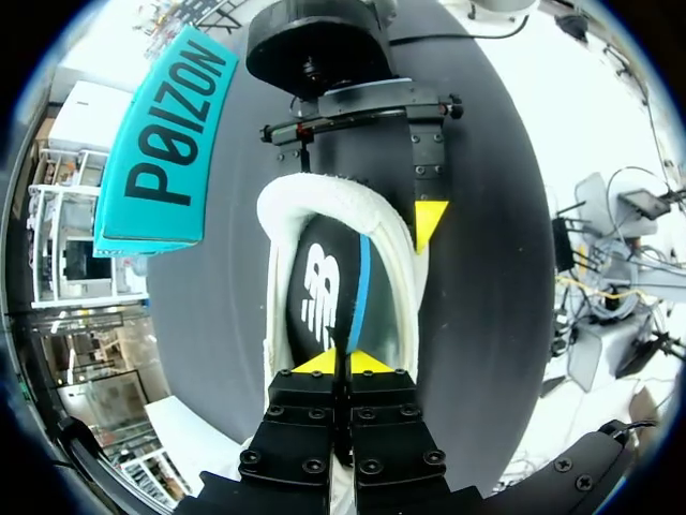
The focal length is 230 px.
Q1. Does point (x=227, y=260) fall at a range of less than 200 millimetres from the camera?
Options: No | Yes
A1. No

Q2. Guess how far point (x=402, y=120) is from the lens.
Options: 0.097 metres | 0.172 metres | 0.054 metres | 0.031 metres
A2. 0.172 metres

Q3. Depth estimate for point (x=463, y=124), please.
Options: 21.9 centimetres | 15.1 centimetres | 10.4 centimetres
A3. 15.1 centimetres

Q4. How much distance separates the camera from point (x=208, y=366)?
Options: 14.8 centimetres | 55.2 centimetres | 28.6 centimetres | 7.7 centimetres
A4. 28.6 centimetres

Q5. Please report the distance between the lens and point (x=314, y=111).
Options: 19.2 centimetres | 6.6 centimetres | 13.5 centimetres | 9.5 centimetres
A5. 13.5 centimetres

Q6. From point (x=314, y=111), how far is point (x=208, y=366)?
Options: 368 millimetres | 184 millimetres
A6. 368 millimetres

